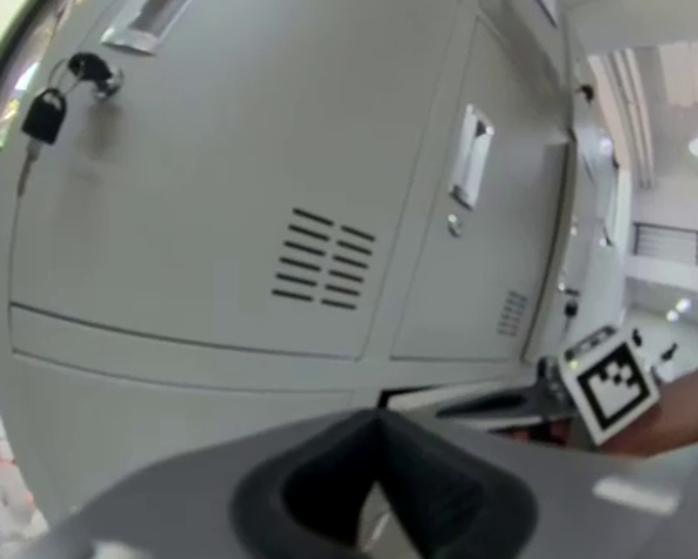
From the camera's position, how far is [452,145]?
0.702ft

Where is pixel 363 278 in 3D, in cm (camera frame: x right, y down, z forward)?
(1.1, -0.1, 19.5)

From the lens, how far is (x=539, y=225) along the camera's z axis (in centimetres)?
31.7

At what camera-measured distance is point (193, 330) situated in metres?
0.145

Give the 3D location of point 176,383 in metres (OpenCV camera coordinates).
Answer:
(-0.115, 0.067, 0.143)

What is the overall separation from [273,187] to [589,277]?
0.770 meters

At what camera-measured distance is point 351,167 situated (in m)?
0.175

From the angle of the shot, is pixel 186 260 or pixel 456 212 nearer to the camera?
pixel 186 260

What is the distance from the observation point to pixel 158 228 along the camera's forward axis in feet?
0.421

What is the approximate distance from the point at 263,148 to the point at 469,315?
0.258 meters

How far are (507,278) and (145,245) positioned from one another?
14.51 inches

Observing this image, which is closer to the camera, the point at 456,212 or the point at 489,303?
the point at 456,212

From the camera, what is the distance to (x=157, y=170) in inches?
4.80

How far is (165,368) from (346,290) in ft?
0.448

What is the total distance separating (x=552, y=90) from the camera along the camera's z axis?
299 mm

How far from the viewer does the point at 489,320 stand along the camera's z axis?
0.944 feet

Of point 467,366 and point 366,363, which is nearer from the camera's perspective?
point 366,363
